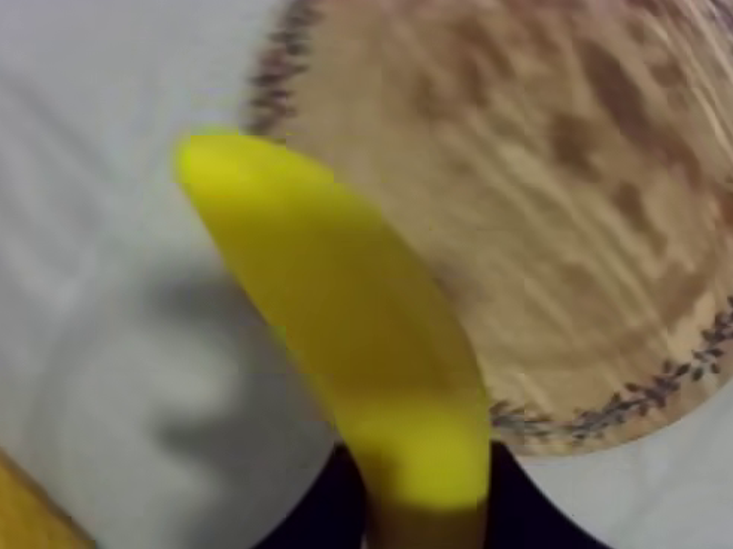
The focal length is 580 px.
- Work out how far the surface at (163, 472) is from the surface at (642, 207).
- ~34.6 cm
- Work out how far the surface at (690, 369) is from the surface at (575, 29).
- ~20.9 cm
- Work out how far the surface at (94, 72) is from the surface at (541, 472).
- ~37.3 cm
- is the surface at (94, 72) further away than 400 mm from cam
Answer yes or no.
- no
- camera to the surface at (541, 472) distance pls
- ~32.2 cm
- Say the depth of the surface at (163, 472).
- ~36.0 cm
